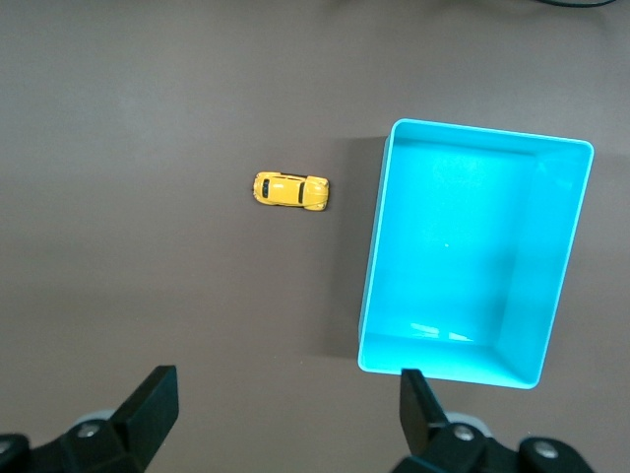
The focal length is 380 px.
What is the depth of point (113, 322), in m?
0.598
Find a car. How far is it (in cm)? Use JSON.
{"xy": [290, 190], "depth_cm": 53.0}
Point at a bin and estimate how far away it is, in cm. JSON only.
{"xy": [374, 256], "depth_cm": 48.6}
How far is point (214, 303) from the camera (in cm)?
59.1
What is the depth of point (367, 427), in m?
0.621
